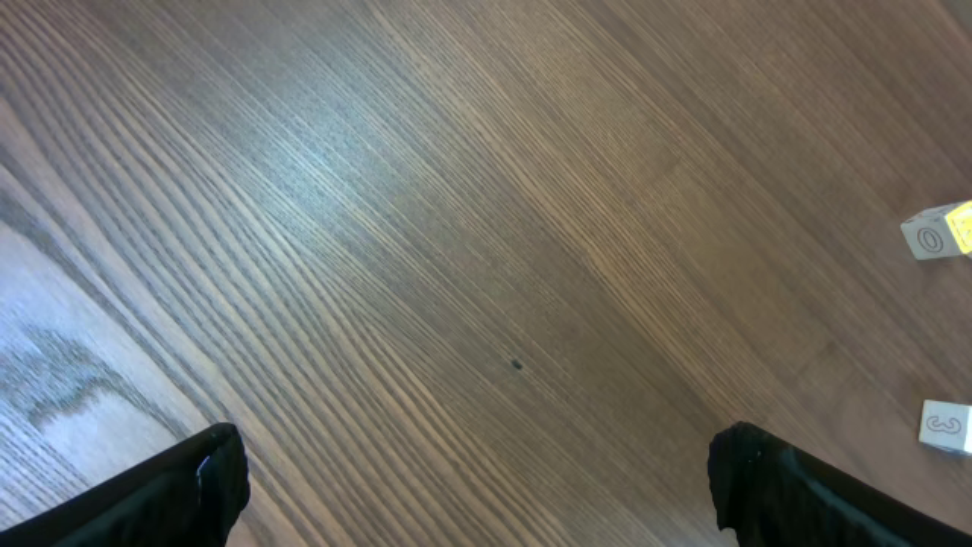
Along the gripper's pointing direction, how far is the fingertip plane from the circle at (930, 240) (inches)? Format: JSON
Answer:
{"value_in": 10.0}
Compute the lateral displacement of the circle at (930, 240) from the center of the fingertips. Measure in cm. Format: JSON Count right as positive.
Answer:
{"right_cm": 31.7}
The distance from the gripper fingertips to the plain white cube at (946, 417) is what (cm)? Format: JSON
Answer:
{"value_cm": 39.9}
